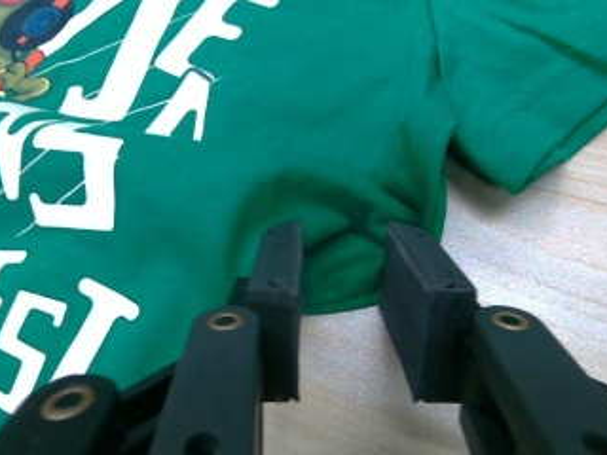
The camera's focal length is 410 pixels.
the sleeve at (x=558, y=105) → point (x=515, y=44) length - 0.024 m
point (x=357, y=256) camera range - 0.099 m
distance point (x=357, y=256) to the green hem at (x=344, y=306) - 0.012 m
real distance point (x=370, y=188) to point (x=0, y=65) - 0.157 m
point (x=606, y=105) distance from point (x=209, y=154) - 0.110 m
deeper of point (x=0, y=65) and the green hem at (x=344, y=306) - point (x=0, y=65)
